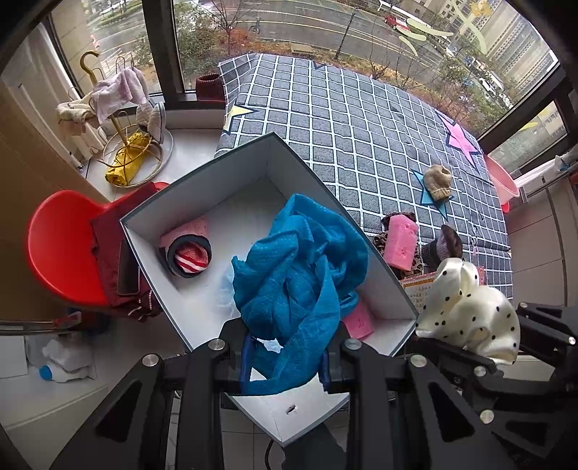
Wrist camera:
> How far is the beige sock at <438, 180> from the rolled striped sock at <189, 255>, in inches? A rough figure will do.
18 in.
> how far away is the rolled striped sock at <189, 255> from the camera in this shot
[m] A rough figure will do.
0.24 m.
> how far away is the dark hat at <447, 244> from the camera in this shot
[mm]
284 mm.
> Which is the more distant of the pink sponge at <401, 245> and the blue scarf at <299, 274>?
The pink sponge.
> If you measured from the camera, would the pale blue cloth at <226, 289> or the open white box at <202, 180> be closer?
The open white box.
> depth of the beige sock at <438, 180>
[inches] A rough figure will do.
14 in.
